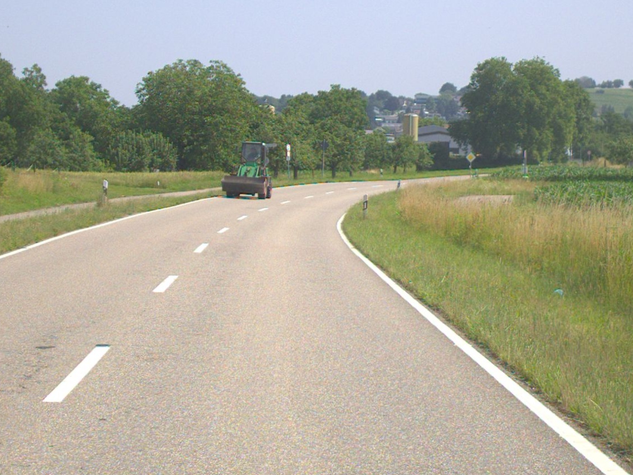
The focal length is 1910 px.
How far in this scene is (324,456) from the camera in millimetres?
10362

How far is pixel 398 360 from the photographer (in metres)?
16.0

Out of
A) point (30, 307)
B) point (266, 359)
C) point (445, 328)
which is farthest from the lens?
point (30, 307)

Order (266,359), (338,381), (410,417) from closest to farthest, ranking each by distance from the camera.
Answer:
1. (410,417)
2. (338,381)
3. (266,359)

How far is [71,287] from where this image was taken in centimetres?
2438

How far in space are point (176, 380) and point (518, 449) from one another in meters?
4.04

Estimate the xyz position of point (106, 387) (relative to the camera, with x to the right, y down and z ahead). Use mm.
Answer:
(-1496, 1061, 13629)

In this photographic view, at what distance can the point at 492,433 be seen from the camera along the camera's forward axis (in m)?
11.5

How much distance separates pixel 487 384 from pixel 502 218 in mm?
22631

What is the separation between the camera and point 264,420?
39.1ft

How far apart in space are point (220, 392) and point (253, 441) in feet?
8.33

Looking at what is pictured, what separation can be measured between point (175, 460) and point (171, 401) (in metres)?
2.79

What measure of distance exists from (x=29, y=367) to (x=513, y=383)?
373cm

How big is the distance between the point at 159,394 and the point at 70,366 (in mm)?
1802

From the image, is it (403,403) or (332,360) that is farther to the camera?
(332,360)

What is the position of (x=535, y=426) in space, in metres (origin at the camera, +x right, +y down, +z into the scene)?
(1.35, 1.16, 11.80)

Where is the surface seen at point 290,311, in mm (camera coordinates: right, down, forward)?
(-285, 814, 21212)

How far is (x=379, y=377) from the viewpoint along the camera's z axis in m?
14.6

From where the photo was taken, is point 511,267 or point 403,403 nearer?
point 403,403

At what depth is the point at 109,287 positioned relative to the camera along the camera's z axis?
24663 millimetres

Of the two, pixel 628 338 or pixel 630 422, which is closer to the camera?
pixel 630 422

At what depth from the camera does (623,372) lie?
546 inches

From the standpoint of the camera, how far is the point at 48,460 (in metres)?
10.2
